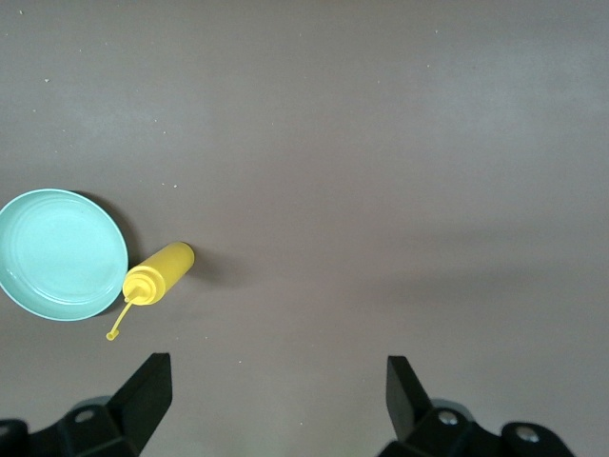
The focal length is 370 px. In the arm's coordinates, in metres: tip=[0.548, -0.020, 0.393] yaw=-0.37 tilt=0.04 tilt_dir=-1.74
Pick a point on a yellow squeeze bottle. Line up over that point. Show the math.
Yellow squeeze bottle: at (148, 280)
Where the gripper would land: (294, 228)
Offset right in the image ≈ -0.162 m
Offset up in the image ≈ -0.034 m
Image right, in the arm's axes = (cos(yaw), sin(yaw)) = (cos(-0.37), sin(-0.37)) = (0.932, -0.362)
Image up, in the arm's axes = (-sin(yaw), cos(yaw)) = (0.362, 0.932)
Move = offset right · image right + offset up · image up = -0.162 · (0.932, -0.362) + (-0.034) · (0.362, 0.932) = (-0.163, 0.027) m
New position = tip + move = (0.548, -0.020) + (-0.163, 0.027) = (0.385, 0.007) m
Length of the move = √((-0.163)² + 0.027²) = 0.165 m
Lined up to begin with (within 0.02 m)? 0.165 ≥ 0.02, so no
